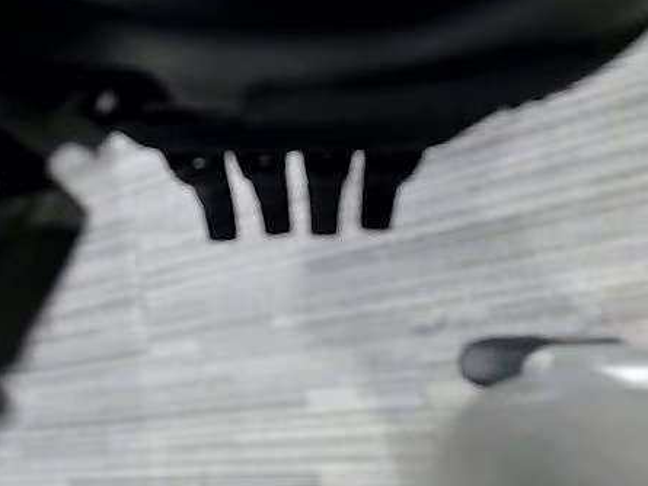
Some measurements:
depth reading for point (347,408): 64cm
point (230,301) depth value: 73cm
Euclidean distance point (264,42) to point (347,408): 65cm
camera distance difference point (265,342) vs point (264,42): 65cm
